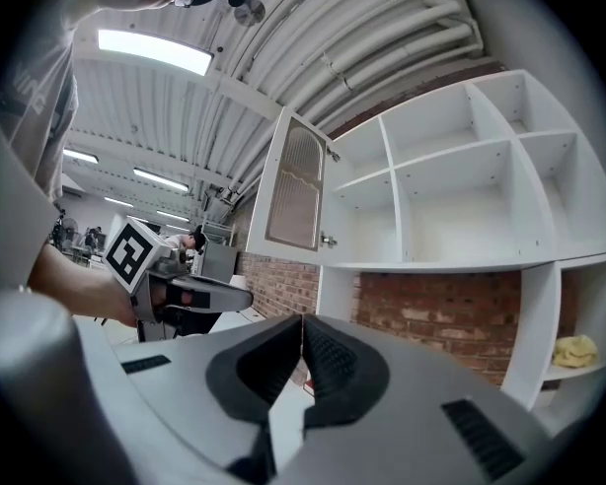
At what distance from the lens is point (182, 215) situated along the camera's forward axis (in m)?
4.23

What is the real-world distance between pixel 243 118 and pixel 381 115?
171.4 cm

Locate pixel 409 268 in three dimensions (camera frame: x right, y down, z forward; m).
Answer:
(0.284, 0.070, 0.348)

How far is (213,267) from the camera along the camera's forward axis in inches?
80.45

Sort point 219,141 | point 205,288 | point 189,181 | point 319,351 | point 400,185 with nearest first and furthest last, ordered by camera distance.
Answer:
point 319,351 < point 205,288 < point 400,185 < point 219,141 < point 189,181

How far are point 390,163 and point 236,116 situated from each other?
6.319ft

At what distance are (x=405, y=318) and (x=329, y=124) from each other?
5.163 feet

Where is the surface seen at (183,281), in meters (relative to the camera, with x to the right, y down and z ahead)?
(-0.133, 0.044, 0.136)

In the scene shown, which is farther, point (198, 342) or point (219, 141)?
point (219, 141)

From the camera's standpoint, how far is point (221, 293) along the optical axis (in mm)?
156

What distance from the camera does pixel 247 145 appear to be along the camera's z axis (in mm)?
1873

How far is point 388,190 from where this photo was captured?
53.2cm

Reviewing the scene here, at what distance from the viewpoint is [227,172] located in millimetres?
2533

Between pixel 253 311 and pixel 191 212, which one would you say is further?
pixel 191 212

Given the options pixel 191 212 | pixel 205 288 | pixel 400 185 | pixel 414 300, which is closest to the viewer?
pixel 205 288

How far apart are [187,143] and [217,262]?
1983mm

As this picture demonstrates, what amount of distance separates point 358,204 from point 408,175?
273mm

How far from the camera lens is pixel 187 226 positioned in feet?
14.93

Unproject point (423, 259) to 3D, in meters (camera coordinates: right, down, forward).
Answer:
(0.470, 0.068, 0.487)

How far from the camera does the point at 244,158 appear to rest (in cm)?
214.8

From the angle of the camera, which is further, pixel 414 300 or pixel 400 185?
pixel 414 300

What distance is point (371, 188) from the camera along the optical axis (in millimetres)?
545

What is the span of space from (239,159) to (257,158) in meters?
0.63
